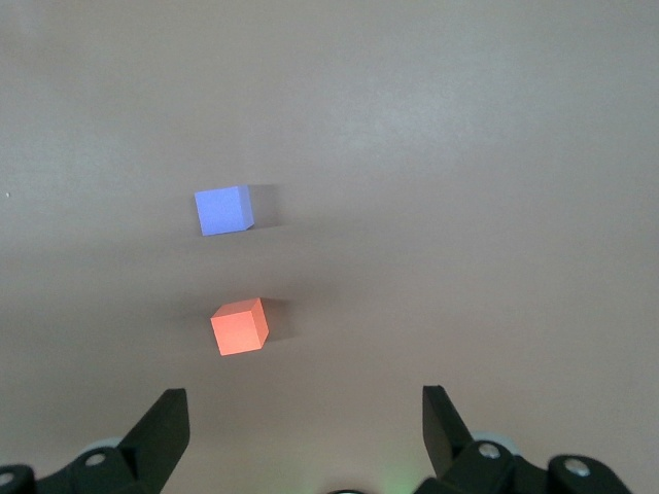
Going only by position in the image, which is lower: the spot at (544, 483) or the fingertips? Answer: the spot at (544, 483)
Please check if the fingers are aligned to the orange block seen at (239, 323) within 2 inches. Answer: no
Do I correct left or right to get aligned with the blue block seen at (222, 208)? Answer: left
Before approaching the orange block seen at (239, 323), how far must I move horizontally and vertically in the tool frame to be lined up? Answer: 11.9 centimeters left, 9.5 centimeters down
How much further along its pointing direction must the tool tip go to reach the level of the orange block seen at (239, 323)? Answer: 40.3 centimeters
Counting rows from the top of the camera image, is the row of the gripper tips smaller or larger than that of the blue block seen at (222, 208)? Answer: larger
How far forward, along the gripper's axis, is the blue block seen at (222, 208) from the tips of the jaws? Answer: 38.4 centimeters
